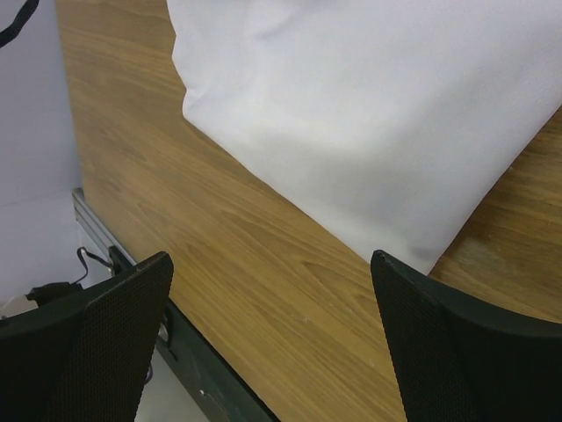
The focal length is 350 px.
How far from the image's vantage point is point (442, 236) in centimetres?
15.0

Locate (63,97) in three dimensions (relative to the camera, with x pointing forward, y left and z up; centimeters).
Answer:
(60.1, 38.8, 20.4)

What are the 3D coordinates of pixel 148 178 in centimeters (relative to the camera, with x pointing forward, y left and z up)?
(40.5, 15.9, 4.0)

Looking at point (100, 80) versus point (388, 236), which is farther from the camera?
point (100, 80)

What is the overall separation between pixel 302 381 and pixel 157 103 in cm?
29.4

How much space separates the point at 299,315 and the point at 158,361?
15.45 inches

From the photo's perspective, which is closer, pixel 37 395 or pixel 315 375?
pixel 37 395

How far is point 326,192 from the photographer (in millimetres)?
173

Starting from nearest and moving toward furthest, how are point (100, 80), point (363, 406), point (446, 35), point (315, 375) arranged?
point (446, 35)
point (363, 406)
point (315, 375)
point (100, 80)

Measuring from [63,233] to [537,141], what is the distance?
806 mm

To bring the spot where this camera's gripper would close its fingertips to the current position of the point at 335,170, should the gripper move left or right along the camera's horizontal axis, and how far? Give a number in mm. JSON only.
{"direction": "right", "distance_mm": 31}

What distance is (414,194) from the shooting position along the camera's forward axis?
147mm

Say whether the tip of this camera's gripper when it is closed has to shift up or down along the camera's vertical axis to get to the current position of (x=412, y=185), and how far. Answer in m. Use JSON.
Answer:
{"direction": "up", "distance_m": 0.031}

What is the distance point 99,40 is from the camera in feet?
1.334

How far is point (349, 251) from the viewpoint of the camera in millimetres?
216

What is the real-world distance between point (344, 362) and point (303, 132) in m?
0.168

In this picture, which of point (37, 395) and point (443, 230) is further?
point (443, 230)

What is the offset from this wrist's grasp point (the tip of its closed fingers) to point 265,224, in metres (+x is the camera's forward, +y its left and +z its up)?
(0.121, 0.008, 0.010)

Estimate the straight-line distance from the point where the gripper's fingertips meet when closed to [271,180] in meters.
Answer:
0.062

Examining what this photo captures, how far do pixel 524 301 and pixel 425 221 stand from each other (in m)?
0.058

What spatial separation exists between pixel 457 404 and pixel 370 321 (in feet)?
0.481

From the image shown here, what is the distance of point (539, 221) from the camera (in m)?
0.140

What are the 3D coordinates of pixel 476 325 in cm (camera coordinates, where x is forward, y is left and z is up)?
(6.8, -3.9, -2.3)

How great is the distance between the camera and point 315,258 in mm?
239

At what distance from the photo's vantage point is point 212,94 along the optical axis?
0.737 ft

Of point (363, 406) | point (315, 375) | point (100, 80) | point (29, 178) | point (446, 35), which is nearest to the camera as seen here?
point (446, 35)

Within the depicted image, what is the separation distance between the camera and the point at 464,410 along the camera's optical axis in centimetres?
7.4
